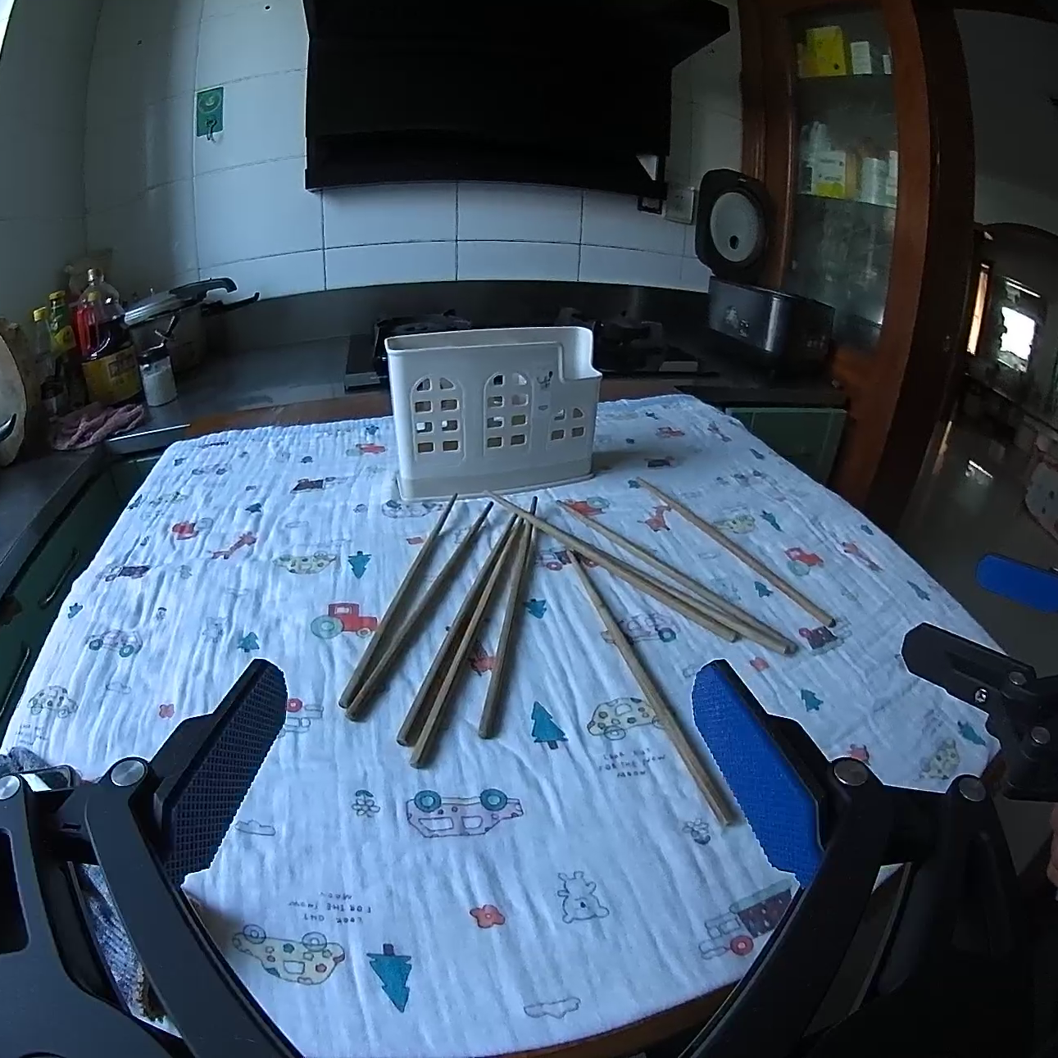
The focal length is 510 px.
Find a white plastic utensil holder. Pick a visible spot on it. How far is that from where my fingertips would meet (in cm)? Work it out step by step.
Where the fingertips would meet: at (489, 654), depth ≈ 13.1 cm
White plastic utensil holder: at (493, 411), depth ≈ 43.3 cm
Forward = object depth − fingertip depth = 43.3 − 13.1 = 30.2 cm
Right of the fingertips ≈ 0.3 cm
Down from the fingertips ≈ -13.1 cm
Distance = √(forward² + right² + down²) = √(30.2² + 0.3² + (-13.1)²) = 32.9 cm
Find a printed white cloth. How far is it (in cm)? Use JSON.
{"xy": [403, 878], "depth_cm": 18.5}
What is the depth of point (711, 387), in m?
0.888
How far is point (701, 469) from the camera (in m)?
0.534
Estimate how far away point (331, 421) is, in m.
0.648
